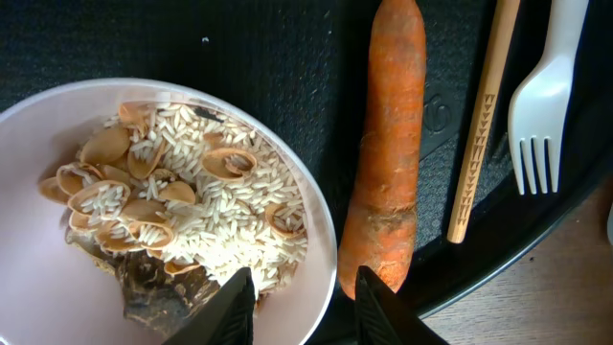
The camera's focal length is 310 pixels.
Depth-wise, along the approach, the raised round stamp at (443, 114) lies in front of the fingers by 0.064 metres.
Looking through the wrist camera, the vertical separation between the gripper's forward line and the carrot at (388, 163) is 0.023 metres up.
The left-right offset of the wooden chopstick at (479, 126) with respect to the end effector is 0.075 metres to the right.
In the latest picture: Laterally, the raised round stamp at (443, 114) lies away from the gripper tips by 0.061 metres to the right.
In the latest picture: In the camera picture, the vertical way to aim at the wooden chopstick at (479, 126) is up.
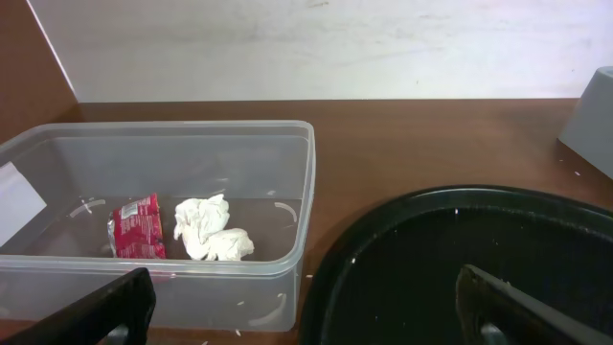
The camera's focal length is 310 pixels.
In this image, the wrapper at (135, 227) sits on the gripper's left.
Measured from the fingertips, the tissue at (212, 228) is 0.239 metres away.
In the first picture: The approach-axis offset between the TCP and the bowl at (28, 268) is 0.015 metres.
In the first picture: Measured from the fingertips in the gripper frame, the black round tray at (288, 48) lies 0.007 metres to the left, 0.062 metres up and 0.063 metres forward.
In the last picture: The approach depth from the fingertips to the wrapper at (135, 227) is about 0.190 metres.
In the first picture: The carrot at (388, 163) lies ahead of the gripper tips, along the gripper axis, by 0.037 metres.
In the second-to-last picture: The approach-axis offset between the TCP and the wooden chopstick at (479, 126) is 0.059 metres.
